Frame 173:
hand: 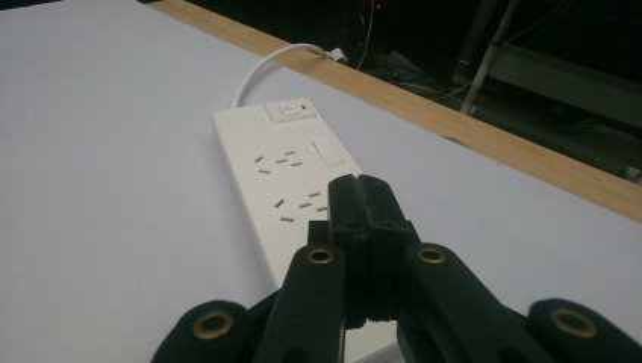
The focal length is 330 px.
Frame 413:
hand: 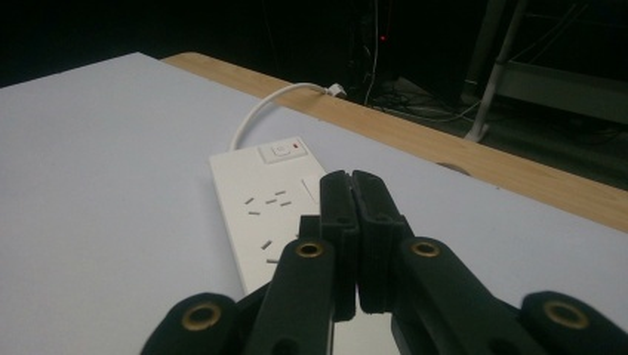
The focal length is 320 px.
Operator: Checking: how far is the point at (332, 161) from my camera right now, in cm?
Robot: About 31.1cm.
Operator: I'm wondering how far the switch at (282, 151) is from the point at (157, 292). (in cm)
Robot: About 14.1cm.
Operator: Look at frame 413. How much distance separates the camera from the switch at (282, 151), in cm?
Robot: About 27.8cm.
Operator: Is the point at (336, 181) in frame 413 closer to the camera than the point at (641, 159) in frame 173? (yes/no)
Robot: Yes.
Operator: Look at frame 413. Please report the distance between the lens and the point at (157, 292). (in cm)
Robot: About 20.1cm.
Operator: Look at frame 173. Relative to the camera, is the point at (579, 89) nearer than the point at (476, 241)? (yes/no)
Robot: No.
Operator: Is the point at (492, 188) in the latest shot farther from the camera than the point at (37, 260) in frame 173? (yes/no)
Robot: Yes.
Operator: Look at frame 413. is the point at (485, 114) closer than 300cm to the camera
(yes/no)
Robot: Yes.
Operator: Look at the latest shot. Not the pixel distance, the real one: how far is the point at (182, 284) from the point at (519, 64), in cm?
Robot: About 157.7cm.
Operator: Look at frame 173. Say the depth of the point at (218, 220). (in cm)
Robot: About 21.9cm.
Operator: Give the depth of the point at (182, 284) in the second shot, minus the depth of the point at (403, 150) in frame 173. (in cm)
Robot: -8.8cm.
